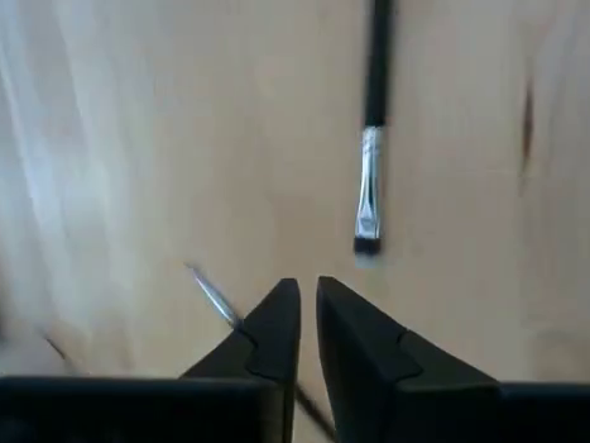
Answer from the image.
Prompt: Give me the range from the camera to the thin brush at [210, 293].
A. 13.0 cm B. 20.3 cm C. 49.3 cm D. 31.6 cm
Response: B

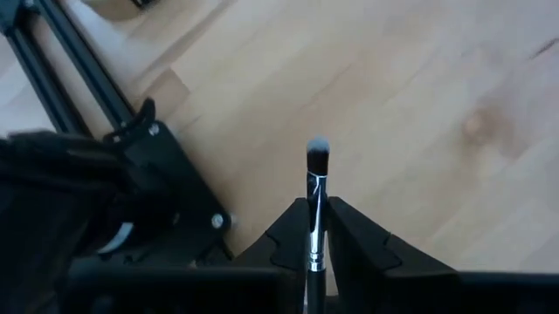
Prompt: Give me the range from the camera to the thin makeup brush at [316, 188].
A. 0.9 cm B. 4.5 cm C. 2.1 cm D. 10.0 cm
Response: D

